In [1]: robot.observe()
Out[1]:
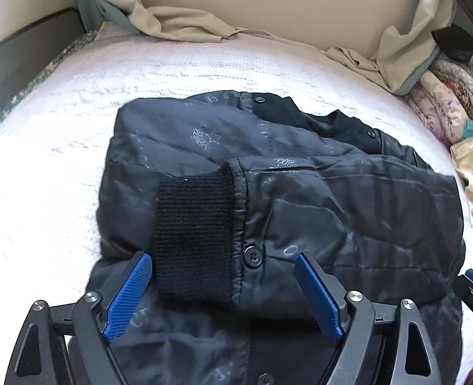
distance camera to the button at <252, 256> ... 13cm
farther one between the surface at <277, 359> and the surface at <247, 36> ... the surface at <247, 36>
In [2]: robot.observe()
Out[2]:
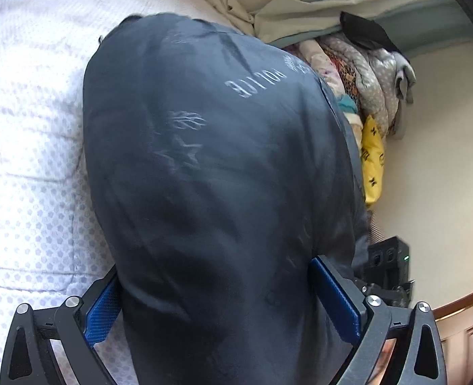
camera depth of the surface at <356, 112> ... 56cm
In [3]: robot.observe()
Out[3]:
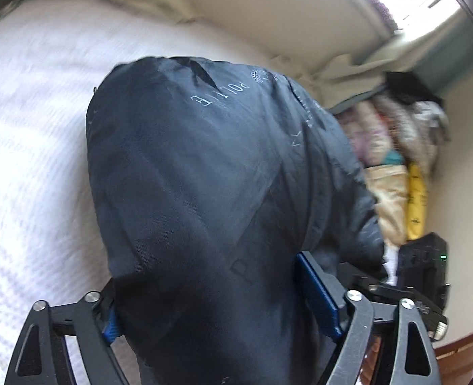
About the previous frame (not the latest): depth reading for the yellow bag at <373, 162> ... 60cm
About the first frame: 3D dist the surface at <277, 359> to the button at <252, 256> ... 9cm
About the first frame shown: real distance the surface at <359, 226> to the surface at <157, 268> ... 16cm
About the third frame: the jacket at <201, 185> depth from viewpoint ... 9cm
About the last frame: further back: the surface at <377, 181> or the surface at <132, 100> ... the surface at <377, 181>
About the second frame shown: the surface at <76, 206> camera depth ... 10cm
